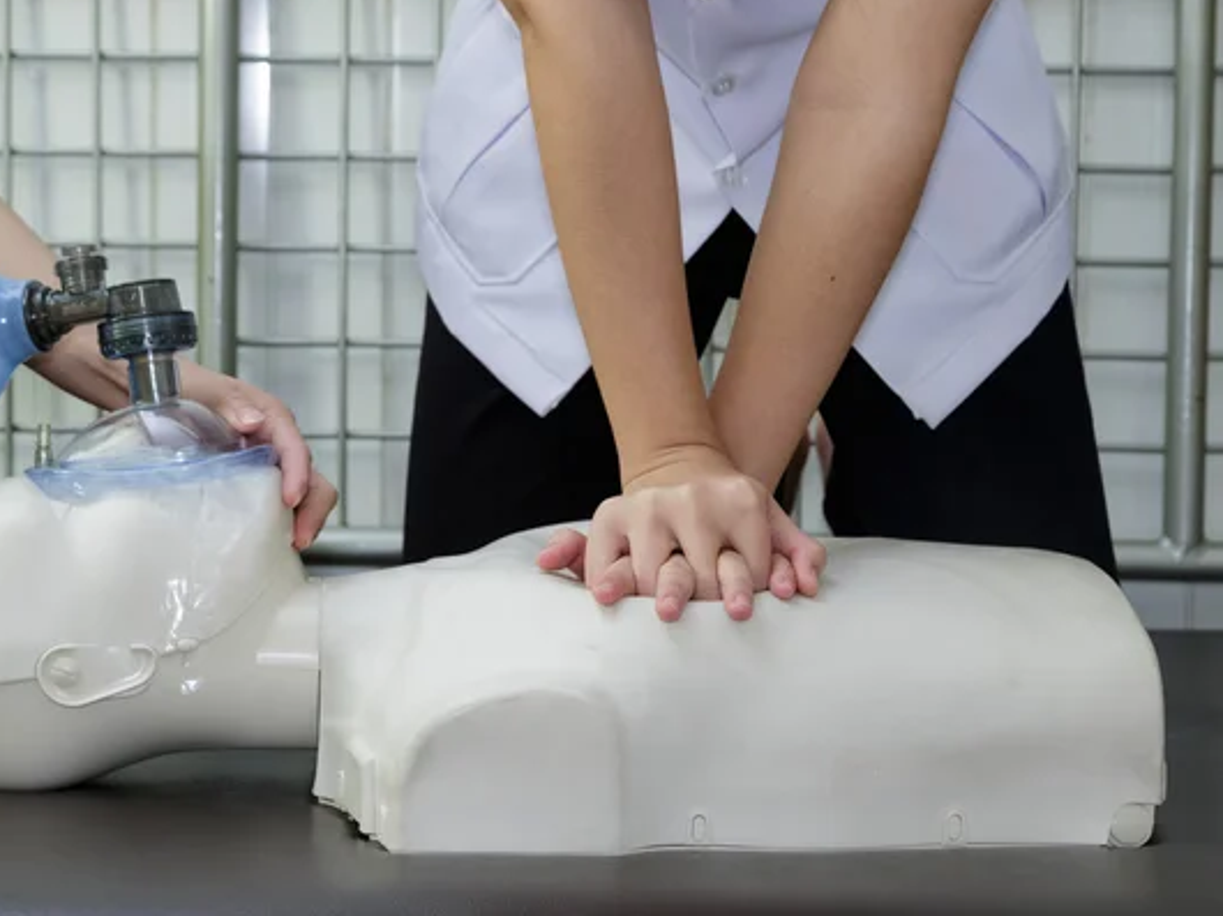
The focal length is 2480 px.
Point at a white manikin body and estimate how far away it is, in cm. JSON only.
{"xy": [531, 681], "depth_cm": 116.3}
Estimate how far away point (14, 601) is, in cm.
124.5
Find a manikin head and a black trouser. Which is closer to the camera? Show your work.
Manikin head: pixel (102, 607), depth ≈ 125.0 cm
Black trouser: pixel (868, 430), depth ≈ 161.1 cm
Comparison: 125.0 < 161.1
Closer to the camera: manikin head
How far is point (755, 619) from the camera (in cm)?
120.0
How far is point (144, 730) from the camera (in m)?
1.272
